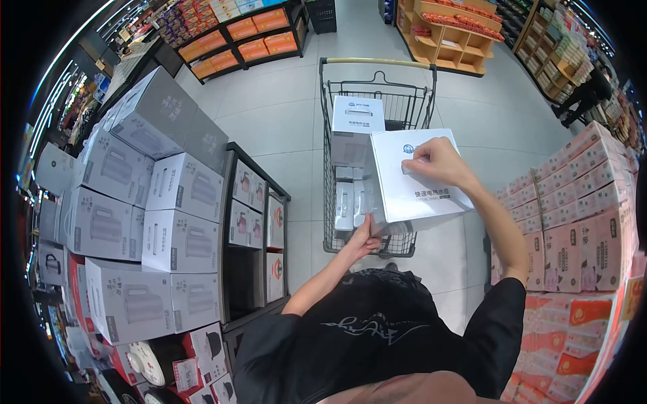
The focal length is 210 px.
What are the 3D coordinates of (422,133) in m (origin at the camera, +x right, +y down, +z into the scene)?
(0.183, -0.148, 0.394)

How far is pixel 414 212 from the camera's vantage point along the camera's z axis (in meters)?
0.352

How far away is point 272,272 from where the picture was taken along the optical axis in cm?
118.5

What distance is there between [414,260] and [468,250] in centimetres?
46.3

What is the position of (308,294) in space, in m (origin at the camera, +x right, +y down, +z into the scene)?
(-0.064, 0.218, 0.460)

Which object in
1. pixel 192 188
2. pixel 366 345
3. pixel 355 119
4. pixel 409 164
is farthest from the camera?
pixel 355 119

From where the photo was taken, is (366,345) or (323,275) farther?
(323,275)

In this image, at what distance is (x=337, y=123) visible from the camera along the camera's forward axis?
2.312 ft

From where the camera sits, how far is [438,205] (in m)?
0.351

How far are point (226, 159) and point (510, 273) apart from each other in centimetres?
101.3

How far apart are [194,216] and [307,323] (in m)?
0.533

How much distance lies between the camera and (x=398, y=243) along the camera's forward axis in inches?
39.67

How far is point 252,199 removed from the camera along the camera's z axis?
1004 mm

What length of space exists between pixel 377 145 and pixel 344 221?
49.4 centimetres

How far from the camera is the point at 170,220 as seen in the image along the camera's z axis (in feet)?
1.519

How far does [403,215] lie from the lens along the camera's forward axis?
1.154ft

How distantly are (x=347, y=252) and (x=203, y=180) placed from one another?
555mm

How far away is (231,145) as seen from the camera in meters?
0.835

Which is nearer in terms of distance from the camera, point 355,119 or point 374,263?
point 355,119

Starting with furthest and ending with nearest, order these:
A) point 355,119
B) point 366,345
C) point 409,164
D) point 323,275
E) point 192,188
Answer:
point 355,119 → point 192,188 → point 323,275 → point 409,164 → point 366,345

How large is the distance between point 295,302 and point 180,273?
37.8cm

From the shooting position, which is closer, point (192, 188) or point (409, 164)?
point (409, 164)

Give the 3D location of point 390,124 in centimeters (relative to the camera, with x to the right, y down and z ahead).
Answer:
(25.6, -37.2, 90.4)
